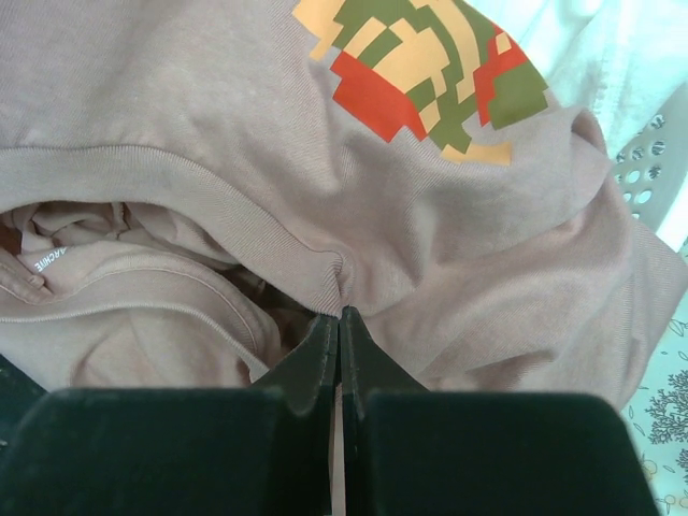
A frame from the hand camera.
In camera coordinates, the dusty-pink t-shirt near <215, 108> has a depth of 6 inches.
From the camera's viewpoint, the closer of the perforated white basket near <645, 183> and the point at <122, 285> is the point at <122, 285>.
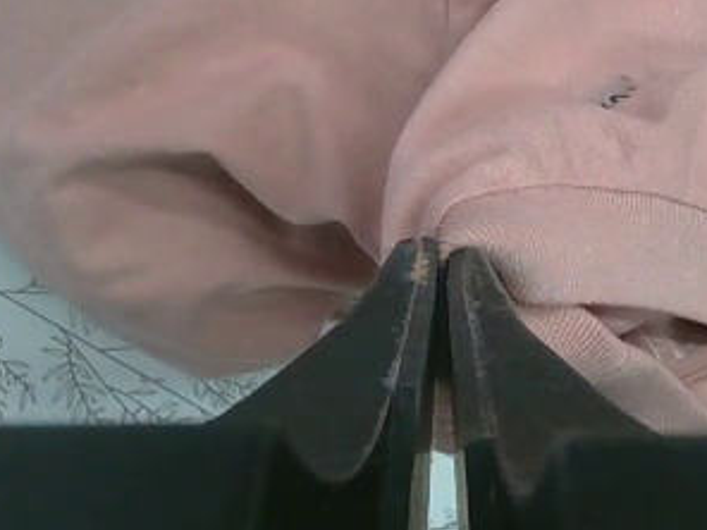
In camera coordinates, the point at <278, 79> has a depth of 9 inches.
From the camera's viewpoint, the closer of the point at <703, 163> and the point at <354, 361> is the point at <354, 361>.
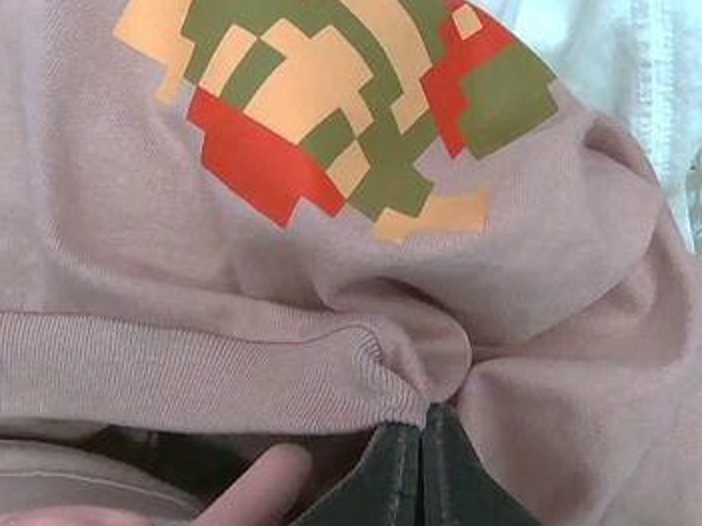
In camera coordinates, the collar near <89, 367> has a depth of 6 inches.
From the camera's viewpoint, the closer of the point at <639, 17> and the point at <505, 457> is the point at <505, 457>.
